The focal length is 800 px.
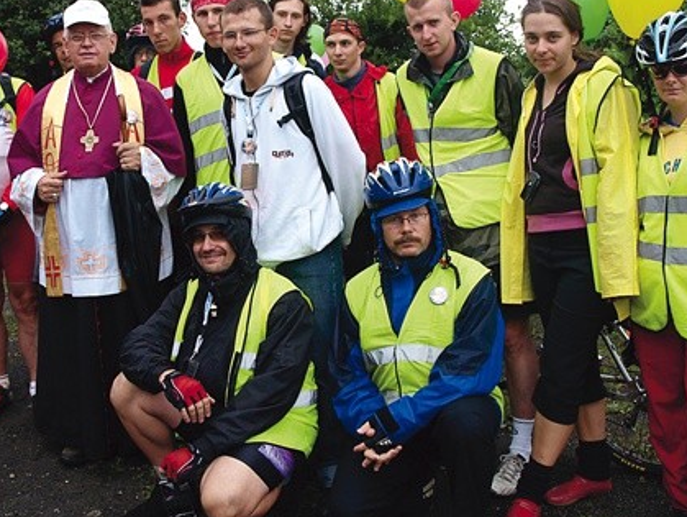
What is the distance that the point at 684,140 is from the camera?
333 centimetres

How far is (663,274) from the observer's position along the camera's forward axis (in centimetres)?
337

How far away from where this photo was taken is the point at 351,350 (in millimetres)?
3665

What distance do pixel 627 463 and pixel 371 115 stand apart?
2454mm

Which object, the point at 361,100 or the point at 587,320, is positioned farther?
the point at 361,100

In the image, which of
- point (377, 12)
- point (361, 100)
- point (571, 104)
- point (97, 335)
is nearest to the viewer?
point (571, 104)

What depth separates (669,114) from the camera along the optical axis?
343 centimetres

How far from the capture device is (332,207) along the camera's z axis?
12.9ft

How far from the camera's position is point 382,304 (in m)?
3.61

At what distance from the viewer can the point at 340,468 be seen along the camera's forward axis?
3.66m

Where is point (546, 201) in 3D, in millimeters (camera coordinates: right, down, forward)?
(911, -260, 3643)

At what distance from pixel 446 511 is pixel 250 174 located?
186 cm

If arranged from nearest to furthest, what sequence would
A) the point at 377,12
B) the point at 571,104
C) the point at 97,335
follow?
the point at 571,104
the point at 97,335
the point at 377,12

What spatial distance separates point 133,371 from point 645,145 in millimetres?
2426

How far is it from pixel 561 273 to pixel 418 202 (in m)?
0.74

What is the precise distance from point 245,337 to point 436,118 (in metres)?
1.46

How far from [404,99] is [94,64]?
5.28ft

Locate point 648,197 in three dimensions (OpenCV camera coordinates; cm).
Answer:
(127, -26, 341)

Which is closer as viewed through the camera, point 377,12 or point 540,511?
point 540,511

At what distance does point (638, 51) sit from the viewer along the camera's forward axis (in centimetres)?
334

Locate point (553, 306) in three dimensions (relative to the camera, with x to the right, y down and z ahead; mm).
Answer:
(951, 214, 3706)

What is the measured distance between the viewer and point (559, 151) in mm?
3595

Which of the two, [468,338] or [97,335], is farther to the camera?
[97,335]
